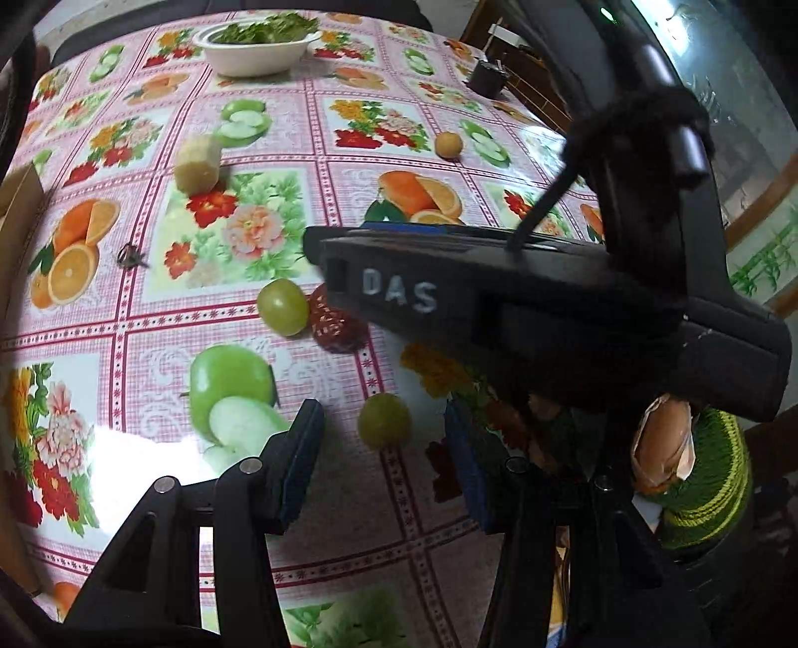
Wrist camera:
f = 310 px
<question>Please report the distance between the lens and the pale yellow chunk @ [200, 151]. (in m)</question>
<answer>~0.136 meters.</answer>
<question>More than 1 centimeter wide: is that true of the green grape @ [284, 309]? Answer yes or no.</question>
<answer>Yes.</answer>
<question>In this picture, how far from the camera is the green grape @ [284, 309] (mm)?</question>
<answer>~125 millimeters.</answer>
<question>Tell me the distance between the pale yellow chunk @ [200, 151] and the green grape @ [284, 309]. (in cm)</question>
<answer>~11.7 centimeters.</answer>
